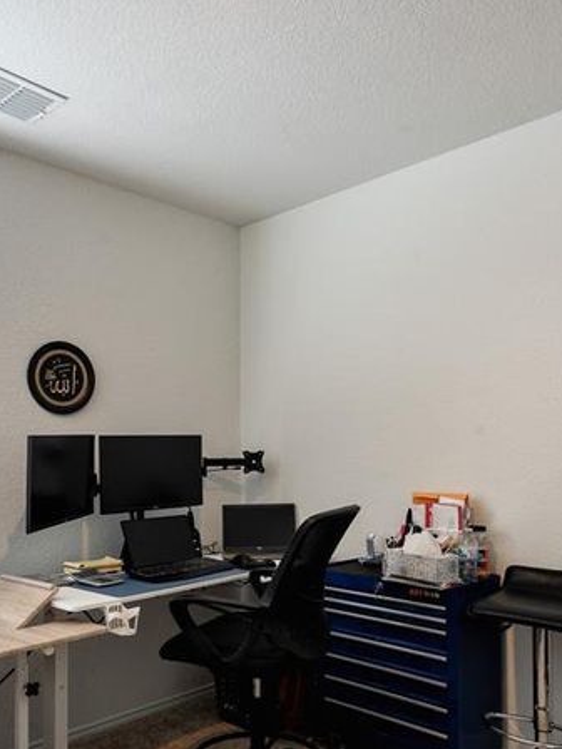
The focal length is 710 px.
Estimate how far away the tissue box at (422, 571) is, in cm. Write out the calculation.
Endpoints: (382, 565), (460, 573)
Real size: about 31.0 cm
Size in pixels = sqrt((460 - 382)^2 + (573 - 565)^2) = 78 px
Distance = focal length * real size / size in pixels = 710 * 31.0 / 78 = 282.2 cm
